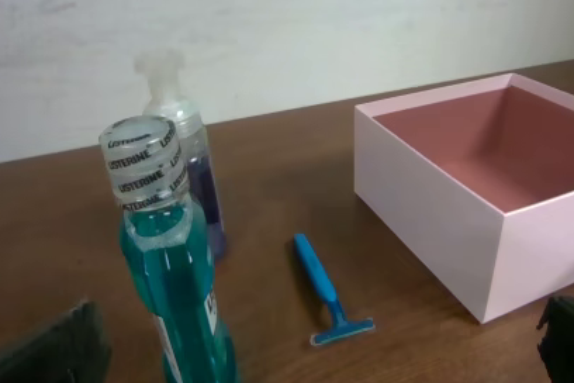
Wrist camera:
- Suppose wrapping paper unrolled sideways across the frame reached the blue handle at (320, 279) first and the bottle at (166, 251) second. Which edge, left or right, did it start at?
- right
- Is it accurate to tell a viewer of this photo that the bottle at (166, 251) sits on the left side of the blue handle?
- yes
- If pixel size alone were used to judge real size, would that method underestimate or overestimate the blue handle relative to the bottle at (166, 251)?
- underestimate
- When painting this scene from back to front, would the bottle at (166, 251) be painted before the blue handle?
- no
